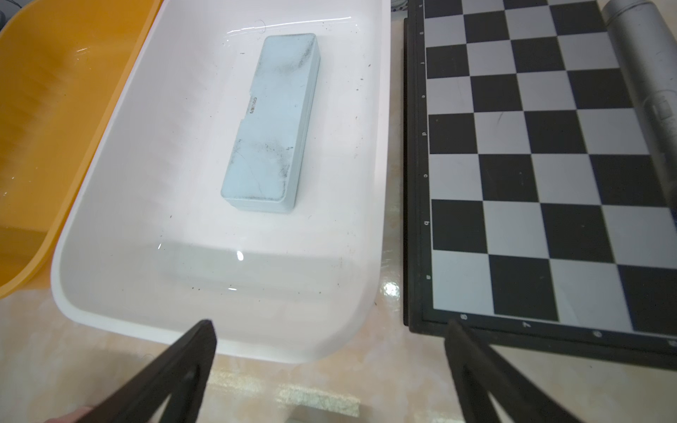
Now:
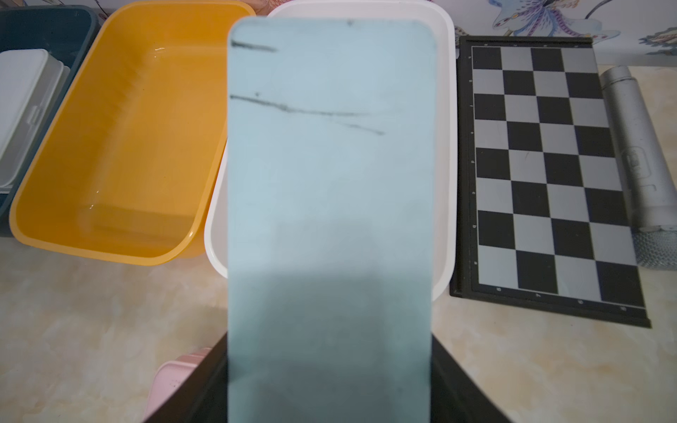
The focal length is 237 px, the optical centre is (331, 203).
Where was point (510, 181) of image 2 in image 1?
[477, 155]
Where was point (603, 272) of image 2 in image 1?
[631, 283]
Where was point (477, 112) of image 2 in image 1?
[430, 69]
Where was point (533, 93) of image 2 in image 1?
[506, 37]
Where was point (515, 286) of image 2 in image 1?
[489, 310]
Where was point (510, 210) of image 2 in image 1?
[478, 196]
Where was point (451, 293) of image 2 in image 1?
[404, 322]
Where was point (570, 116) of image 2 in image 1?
[560, 60]
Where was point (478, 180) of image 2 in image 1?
[432, 157]
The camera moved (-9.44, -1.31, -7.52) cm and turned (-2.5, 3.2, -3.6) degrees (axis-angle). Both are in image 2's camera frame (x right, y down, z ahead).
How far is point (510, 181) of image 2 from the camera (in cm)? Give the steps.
In image 1: (477, 155)
Lens distortion: small
With the camera's turn undone = (477, 155) rotated by (2.5, -3.2, 3.6) degrees = (463, 155)
Disparity in x = 463 − 510 = -47 px
Pixels from centre = 463 − 331 = 132 px
Depth = (focal length × move right − pixels from centre × move ahead) ÷ disparity = (237 × (-9.44) − 132 × (-7.52)) ÷ (-47) = (-2237.28 − (-992.64)) ÷ (-47) = -1244.64 ÷ (-47) = 26.5 cm
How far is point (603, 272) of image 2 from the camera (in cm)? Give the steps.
In image 1: (631, 283)
Lens distortion: small
With the camera's turn undone = (631, 283) rotated by (2.5, -3.2, 3.6) degrees = (590, 284)
Disparity in x = 590 − 603 = -13 px
Pixels from centre = 590 − 331 = 259 px
Depth = (focal length × move right − pixels from centre × move ahead) ÷ disparity = (237 × (-9.44) − 259 × (-7.52)) ÷ (-13) = (-2237.28 − (-1947.68)) ÷ (-13) = -289.6 ÷ (-13) = 22.3 cm
